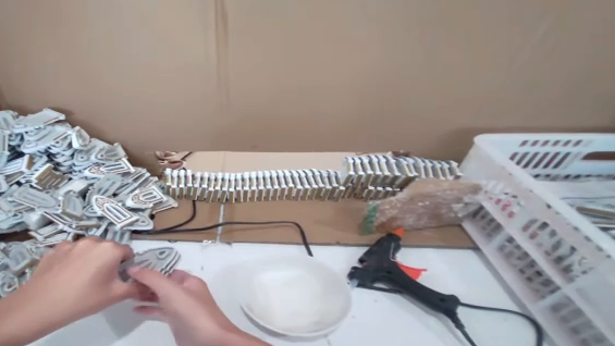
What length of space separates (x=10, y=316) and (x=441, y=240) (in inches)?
20.07

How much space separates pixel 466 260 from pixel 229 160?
0.433 meters

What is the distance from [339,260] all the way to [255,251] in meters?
0.106

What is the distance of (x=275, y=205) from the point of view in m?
0.553

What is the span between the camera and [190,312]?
0.258 metres

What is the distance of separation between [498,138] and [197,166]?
0.479 meters

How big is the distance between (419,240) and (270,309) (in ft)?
0.845

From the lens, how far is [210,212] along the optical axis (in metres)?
0.517

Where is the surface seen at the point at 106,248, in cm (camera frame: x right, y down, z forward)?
(-17.4, 8.9, 26.4)

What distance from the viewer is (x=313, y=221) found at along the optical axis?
529 millimetres

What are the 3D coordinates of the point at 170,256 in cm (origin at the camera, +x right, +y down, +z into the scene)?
(-13.9, 11.4, 32.5)

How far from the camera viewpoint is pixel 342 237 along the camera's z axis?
0.503m

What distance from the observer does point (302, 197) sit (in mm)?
569

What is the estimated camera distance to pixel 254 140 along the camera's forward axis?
53.9 centimetres

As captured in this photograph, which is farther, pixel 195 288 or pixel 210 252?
pixel 210 252

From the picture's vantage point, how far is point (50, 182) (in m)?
0.416

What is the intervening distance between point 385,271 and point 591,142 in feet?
1.218

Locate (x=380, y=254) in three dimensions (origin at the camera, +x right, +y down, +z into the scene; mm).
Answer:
(82, 133, 456)

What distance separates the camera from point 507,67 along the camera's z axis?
1.699 ft
